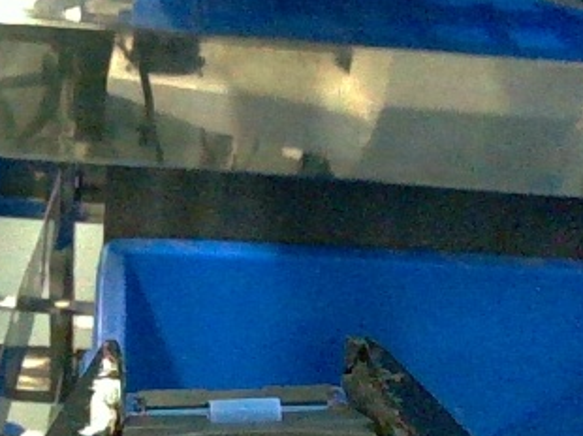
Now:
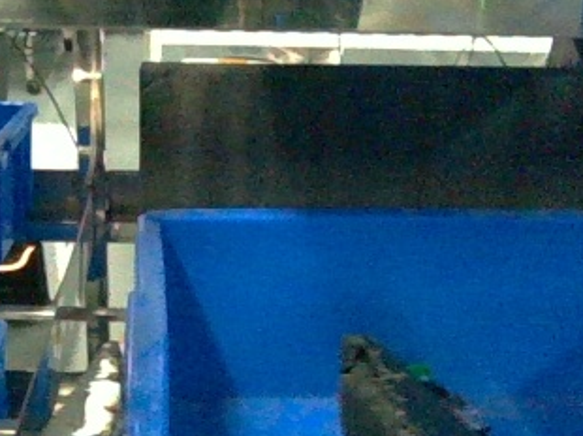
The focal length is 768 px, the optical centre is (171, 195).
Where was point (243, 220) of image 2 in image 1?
[215, 256]
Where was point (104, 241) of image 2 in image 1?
[72, 219]
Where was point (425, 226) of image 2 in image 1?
[412, 271]
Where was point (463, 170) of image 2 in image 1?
[457, 212]
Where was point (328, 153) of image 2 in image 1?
[312, 187]
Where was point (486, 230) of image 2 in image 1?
[475, 278]
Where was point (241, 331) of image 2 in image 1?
[206, 367]
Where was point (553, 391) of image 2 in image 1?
out of view
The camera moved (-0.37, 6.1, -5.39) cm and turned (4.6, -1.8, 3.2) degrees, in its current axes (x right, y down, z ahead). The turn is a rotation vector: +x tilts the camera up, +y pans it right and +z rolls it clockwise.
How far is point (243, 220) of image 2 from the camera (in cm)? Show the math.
Same point in image 1: (215, 256)
Lens distortion: small
Corrected for the turn = (215, 256) rotated by (-4.6, 1.8, -3.2) degrees = (245, 316)
Parallax in y = 316 − 220 = 96 px
Pixels from centre = 316 − 195 = 121 px
Depth = (focal length × move down − pixels from centre × move ahead) ÷ parallax = (768 × 6.1 − 121 × (-5.39)) ÷ 96 = (4684.8 − (-652.19)) ÷ 96 = 5336.99 ÷ 96 = 55.6 cm
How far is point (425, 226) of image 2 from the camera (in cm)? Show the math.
Same point in image 1: (412, 271)
Lens distortion: small
Corrected for the turn = (412, 271) rotated by (-4.6, 1.8, -3.2) degrees = (447, 320)
Parallax in y = 320 − 226 = 94 px
Pixels from centre = 320 − 195 = 125 px
Depth = (focal length × move down − pixels from centre × move ahead) ÷ parallax = (768 × 6.1 − 125 × (-5.39)) ÷ 94 = (4684.8 − (-673.75)) ÷ 94 = 5358.55 ÷ 94 = 57.0 cm
